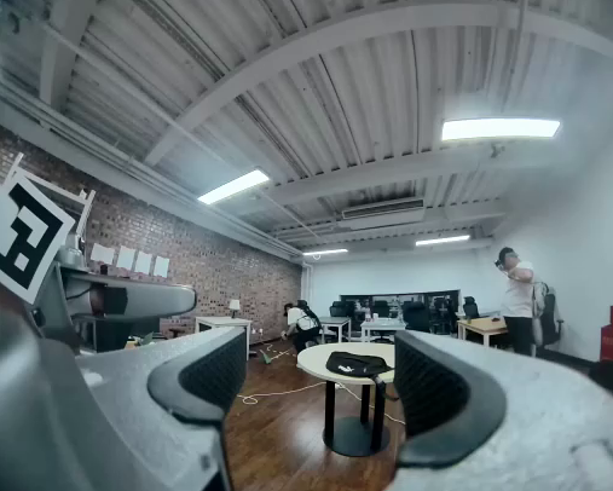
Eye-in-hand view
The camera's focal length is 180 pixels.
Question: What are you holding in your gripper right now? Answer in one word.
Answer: Nothing

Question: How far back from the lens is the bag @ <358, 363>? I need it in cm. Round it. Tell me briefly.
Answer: The bag @ <358, 363> sits about 99 cm away.

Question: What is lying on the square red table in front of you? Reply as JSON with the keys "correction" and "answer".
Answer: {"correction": "The table is round with a pale top, not square and red.", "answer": "a black bag-like item"}

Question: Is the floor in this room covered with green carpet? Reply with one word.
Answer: No

